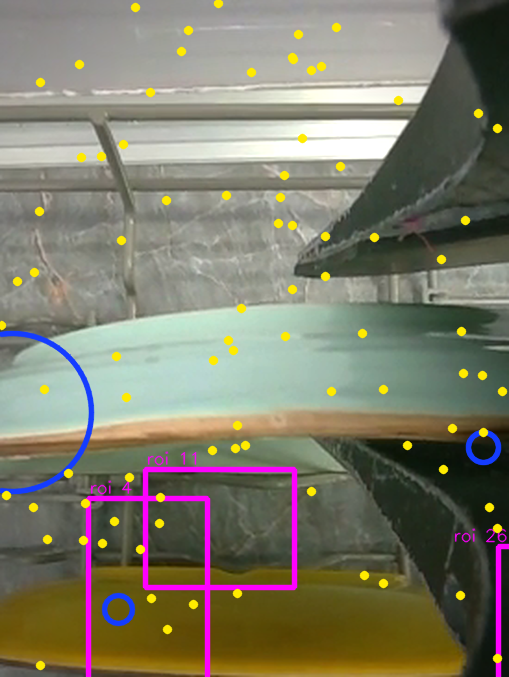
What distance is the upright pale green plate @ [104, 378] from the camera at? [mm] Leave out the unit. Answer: 93
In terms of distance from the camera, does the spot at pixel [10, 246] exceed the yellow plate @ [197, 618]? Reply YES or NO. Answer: YES
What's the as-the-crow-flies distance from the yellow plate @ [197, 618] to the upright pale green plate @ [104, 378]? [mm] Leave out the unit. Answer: 68
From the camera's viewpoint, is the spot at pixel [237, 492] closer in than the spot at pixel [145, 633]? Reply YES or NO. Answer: NO
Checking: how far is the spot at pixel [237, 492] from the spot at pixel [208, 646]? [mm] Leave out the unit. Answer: 144
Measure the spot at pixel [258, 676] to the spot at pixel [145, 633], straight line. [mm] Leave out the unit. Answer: 24
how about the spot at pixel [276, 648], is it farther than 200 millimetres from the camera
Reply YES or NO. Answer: NO
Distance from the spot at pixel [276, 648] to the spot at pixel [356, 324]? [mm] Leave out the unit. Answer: 65
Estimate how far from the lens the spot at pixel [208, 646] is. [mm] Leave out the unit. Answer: 131
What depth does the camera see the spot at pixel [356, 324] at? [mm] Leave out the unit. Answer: 103
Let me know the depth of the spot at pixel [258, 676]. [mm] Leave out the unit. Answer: 127
